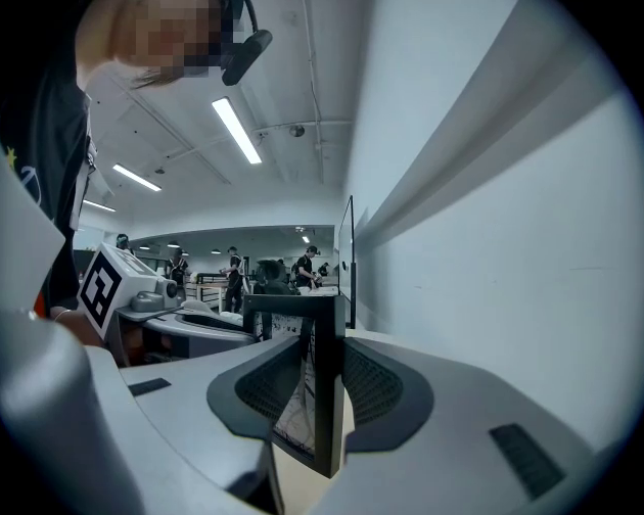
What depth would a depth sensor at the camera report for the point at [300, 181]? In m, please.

Estimated at 3.22 m.

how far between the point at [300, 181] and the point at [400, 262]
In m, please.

Looks like 3.03 m.

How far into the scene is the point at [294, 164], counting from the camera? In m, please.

Depth: 2.65 m.

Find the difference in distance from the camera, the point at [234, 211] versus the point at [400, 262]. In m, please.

Looks like 2.32 m.

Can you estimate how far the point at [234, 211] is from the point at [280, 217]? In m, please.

approx 1.15 m

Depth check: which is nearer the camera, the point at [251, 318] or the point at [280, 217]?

the point at [251, 318]

